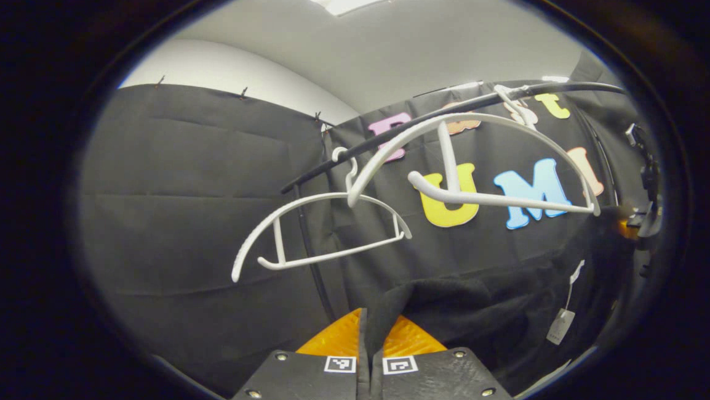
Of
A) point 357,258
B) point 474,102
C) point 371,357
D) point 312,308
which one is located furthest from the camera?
point 357,258

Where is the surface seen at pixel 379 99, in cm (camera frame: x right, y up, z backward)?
(34.3, 171.2, -258.5)

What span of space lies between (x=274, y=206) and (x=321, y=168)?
582 mm

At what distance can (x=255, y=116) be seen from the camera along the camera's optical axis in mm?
940

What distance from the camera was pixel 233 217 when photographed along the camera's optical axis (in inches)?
27.17

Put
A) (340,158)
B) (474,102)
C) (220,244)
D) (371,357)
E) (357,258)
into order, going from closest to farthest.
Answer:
(371,357) → (474,102) → (340,158) → (220,244) → (357,258)

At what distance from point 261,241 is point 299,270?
237 mm

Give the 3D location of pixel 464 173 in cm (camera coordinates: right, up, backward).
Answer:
(52.5, 15.1, -83.5)

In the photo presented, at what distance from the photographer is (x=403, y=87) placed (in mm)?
2278

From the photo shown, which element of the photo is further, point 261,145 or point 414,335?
point 261,145

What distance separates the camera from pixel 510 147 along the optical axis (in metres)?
0.72

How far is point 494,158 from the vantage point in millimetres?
764

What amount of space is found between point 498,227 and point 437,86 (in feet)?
8.11

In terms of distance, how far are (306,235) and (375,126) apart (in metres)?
1.00

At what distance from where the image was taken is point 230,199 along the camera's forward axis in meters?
0.70

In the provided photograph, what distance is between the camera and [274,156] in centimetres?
96.4

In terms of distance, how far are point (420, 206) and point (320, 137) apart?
865mm

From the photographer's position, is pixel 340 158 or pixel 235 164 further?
pixel 235 164

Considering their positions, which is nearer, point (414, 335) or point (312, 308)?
point (414, 335)

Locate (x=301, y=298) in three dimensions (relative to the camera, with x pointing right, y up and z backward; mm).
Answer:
(-258, -511, -782)

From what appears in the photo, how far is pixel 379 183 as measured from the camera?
1084 mm

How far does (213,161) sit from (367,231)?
0.86m

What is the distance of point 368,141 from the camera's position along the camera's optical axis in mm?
312
